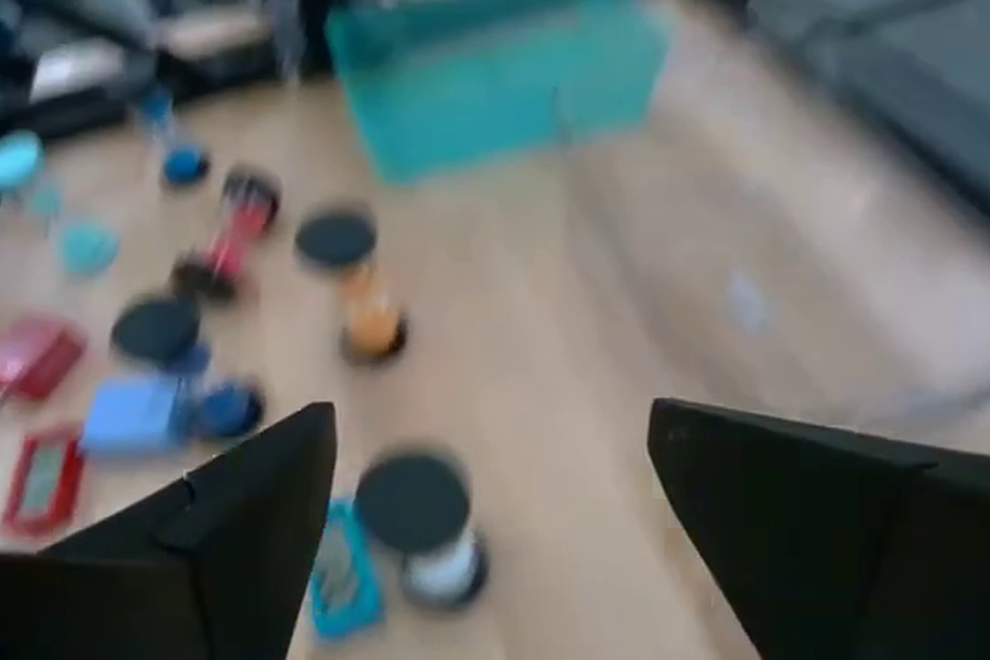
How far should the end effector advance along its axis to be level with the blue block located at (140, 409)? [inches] 8.9 inches in the pointing direction.
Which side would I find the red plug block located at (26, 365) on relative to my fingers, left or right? Left!
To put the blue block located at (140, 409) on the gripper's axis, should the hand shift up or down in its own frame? It's down in the gripper's frame.
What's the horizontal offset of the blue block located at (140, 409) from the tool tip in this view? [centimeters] Maybe 19.7 centimeters to the left.
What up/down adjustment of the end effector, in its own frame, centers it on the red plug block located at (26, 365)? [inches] It's 4.3 inches down.
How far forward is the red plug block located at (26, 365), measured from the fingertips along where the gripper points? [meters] 0.265 meters or so.
